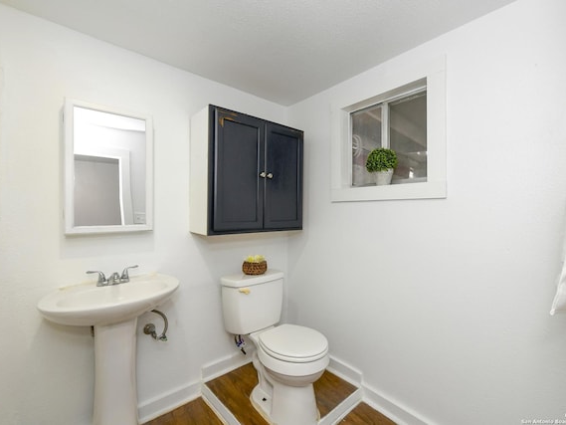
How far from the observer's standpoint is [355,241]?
5.88 feet

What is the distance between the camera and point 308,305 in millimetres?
2111

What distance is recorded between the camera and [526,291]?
1.13 metres

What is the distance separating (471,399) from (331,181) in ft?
4.80

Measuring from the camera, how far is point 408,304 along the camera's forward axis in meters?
1.52

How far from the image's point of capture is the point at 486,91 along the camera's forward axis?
123cm

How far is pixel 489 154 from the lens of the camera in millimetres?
1227

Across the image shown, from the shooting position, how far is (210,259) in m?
1.88

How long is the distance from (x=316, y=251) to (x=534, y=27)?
1.68 metres

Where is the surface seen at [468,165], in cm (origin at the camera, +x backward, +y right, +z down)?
(-130, 94, -24)

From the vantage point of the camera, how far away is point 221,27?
1.37 m

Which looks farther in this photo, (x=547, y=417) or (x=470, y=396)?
(x=470, y=396)

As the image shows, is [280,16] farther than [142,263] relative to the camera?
No

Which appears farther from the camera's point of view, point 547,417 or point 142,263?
point 142,263

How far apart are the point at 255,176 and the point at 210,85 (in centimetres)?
78

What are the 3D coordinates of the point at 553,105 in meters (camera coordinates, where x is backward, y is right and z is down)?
(-1.06, 1.13, -0.45)

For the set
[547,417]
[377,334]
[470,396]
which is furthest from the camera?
[377,334]

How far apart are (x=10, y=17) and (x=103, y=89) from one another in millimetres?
424

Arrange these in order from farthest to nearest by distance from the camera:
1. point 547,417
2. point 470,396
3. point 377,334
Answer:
point 377,334, point 470,396, point 547,417

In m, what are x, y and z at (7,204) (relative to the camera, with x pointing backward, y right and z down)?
(-1.24, -1.29, -0.04)

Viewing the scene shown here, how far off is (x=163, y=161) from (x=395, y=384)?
6.54 ft

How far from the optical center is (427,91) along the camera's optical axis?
4.66 ft

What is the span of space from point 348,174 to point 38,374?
211cm
